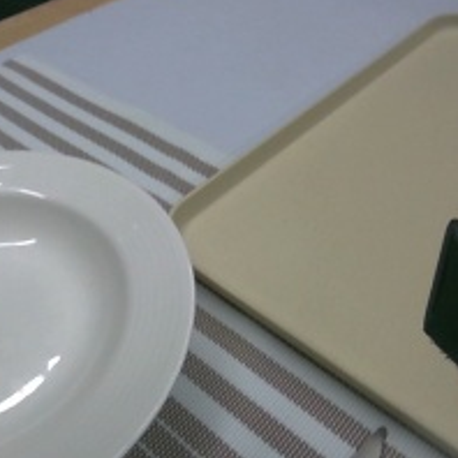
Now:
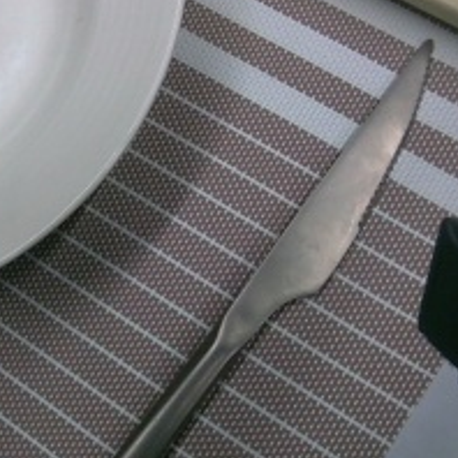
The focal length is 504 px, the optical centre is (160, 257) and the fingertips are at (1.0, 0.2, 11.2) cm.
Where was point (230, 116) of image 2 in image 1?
[210, 456]
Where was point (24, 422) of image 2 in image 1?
out of view
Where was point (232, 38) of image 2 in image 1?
[222, 390]
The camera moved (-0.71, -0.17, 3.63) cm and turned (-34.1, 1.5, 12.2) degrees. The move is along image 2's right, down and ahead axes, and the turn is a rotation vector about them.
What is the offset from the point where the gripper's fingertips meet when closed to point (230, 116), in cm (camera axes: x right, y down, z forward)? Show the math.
Same point in image 1: (210, 456)
Lens distortion: small
Without the rotation = (210, 456) rotated by (34.1, -1.5, -12.2) degrees = (202, 134)
Parallax in x = 202 − 230 = -28 px
Pixels from centre = 202 − 160 = 42 px
Depth = (focal length × move right − pixels from centre × move ahead) / parallax = (504 × (-0.71) − 42 × 3.63) / (-28) = (-357.84 − 152.46) / (-28) = -510.3 / (-28) = 18.2 cm
Right of the camera = (x − centre x) × depth / focal length = (230 − 160) × 18.2 / 504 = 2.5 cm
Down from the camera = (y − centre y) × depth / focal length = (116 − 257) × 18.2 / 504 = -5.1 cm
Offset = (right, down, depth) − fingertips = (2.5, -5.1, 18.2) − (1.0, 0.2, 11.2) = (1.5, -5.3, 7.0) cm
Would the fingertips close on that exact spot? no
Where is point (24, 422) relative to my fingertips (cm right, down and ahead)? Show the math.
Same point in image 1: out of view, so can't triangulate
Estimated depth ≈ 17.6 cm
Right of the camera = (x − centre x) × depth / focal length = (24 − 160) × 17.6 / 504 = -4.7 cm
Down from the camera = (y − centre y) × depth / focal length = (422 − 257) × 17.6 / 504 = 5.8 cm
Offset = (right, down, depth) − fingertips = (-4.7, 5.8, 17.6) − (1.0, 0.2, 11.2) = (-5.7, 5.6, 6.4) cm
Would the fingertips close on that exact spot? no
